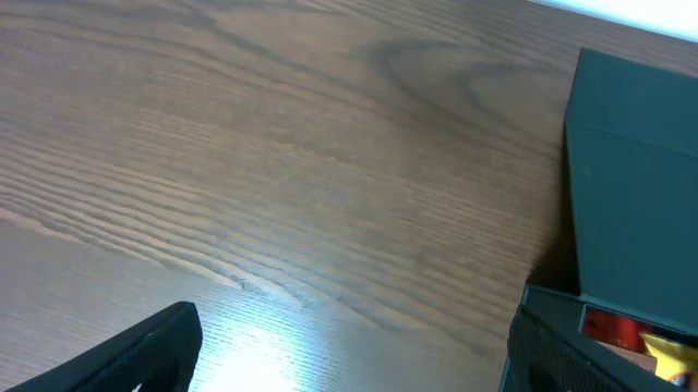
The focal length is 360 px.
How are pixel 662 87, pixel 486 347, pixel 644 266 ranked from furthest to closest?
pixel 662 87, pixel 486 347, pixel 644 266

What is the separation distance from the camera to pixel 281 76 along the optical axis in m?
0.353

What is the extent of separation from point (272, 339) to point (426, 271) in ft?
0.516

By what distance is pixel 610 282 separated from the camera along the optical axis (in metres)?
0.257

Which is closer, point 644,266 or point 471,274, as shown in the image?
point 644,266

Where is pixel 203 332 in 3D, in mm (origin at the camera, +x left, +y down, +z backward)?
(138, 127, -328)

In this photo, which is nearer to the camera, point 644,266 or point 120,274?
point 644,266

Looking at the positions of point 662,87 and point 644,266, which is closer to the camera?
point 644,266

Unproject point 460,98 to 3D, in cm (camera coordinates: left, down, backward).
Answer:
(-10.8, -9.7, -35.0)

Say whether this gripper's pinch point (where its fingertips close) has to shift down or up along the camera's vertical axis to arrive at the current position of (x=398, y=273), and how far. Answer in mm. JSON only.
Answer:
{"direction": "down", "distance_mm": 39}

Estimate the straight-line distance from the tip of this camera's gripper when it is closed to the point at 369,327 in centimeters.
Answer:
24.9

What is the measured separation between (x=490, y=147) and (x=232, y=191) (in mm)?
253

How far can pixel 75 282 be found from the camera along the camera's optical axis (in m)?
0.332

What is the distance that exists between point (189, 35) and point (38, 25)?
0.155 m

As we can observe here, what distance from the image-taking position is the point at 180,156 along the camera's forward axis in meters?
0.345

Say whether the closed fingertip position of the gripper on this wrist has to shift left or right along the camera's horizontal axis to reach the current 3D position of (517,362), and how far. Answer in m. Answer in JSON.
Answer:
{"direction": "right", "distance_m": 0.044}

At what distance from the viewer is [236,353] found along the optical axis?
1.069 feet

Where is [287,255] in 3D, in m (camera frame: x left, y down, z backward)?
(0.061, 0.055, -0.335)

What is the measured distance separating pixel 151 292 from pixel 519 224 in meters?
0.355

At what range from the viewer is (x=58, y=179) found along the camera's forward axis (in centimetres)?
34.3

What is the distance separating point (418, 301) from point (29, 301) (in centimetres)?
36.5

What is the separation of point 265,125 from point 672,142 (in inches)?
15.62

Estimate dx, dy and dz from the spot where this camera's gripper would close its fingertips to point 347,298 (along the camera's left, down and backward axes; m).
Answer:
(0.003, 0.062, -0.235)

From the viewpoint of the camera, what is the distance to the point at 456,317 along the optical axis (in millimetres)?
329

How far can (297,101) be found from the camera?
35.0cm

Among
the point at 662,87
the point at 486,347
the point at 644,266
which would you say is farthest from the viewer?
the point at 662,87

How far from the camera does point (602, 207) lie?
29.5 centimetres
